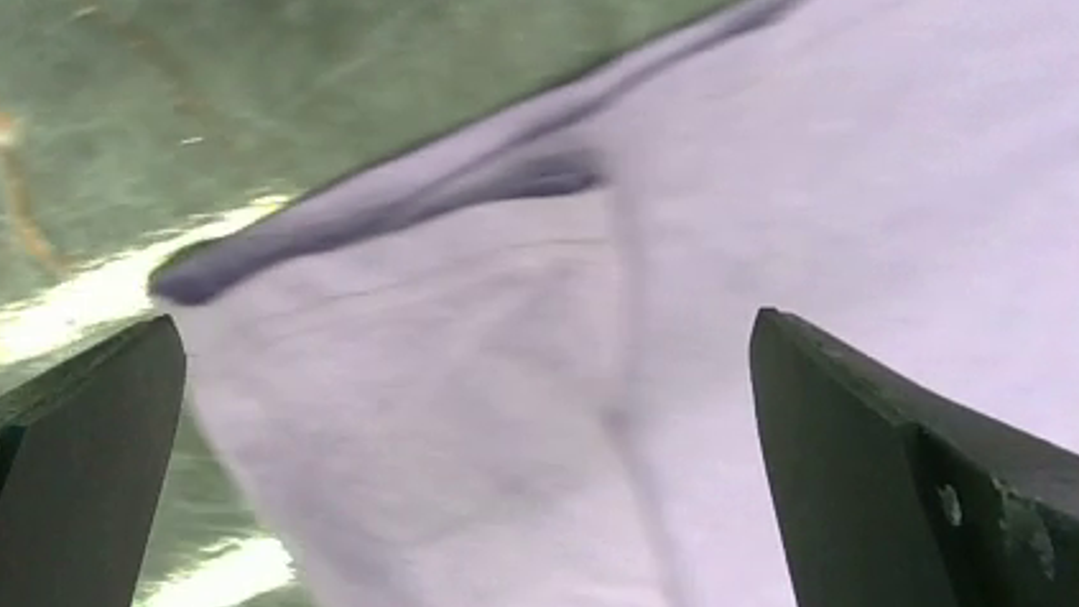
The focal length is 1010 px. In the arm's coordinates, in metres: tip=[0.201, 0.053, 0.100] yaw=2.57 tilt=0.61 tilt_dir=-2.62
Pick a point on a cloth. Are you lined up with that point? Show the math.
Cloth: pixel (978, 149)
Where the gripper would land if lowered straight down: (346, 174)
Offset right in the image ≈ 0.177 m
Offset up in the image ≈ -0.009 m, ignoring height (the point only appears above the landing spot because of the viewpoint)
Image right, in the arm's axes = (cos(yaw), sin(yaw)) = (cos(2.57), sin(2.57)) = (-0.841, 0.541)
Image up, in the arm's axes = (-sin(yaw), cos(yaw)) = (-0.541, -0.841)
Move = offset right * image right + offset up * image up = 0.177 * (-0.841, 0.541) + (-0.009) * (-0.541, -0.841) = (-0.144, 0.103) m
Goal = tip + move = (0.201, 0.053) + (-0.144, 0.103) = (0.057, 0.156) m
Length of the move = sqrt((-0.144)^2 + 0.103^2) = 0.177 m
Lined up (within 0.02 m)? 0.177 >= 0.02, so no
